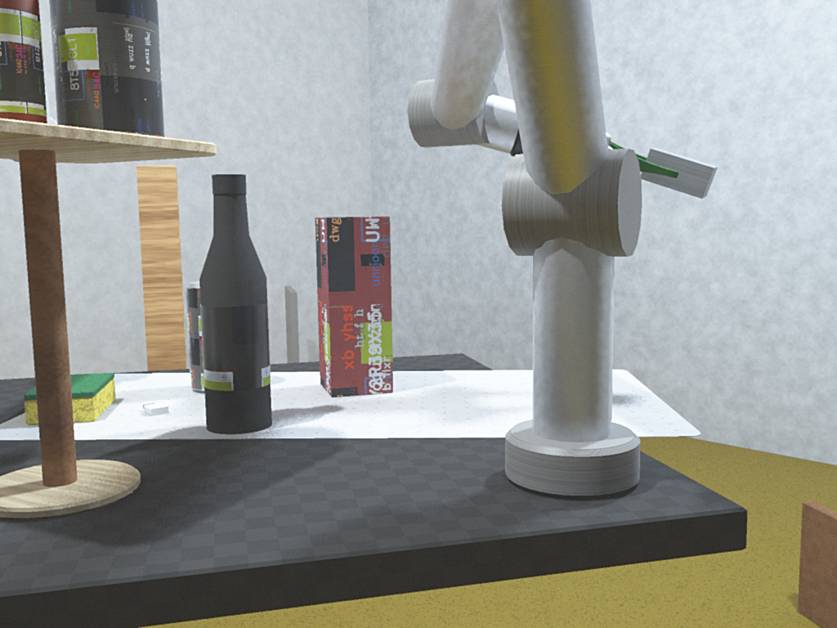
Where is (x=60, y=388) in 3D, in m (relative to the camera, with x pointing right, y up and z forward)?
(-0.248, -0.052, 0.550)

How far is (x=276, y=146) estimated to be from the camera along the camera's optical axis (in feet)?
15.180

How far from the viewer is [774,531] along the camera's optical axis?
2668mm

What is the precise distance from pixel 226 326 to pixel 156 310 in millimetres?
1562

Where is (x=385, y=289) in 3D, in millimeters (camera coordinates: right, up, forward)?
(-36, 27, 856)

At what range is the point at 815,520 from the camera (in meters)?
2.043

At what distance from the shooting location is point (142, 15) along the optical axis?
0.561m

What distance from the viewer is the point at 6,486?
55.7cm

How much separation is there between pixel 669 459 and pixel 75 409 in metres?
3.112

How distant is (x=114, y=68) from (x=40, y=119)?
61 mm

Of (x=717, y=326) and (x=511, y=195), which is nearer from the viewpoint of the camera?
(x=511, y=195)

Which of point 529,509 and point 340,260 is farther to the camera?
point 340,260

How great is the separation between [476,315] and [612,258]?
411.6cm

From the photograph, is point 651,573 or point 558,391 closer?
point 558,391

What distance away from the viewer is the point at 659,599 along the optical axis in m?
2.203

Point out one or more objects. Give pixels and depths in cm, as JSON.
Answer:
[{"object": "block", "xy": [688, 174], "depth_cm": 86.4}, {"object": "bottle", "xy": [234, 319], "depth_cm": 70.0}]

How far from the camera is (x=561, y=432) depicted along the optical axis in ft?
1.806

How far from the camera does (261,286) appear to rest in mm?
715
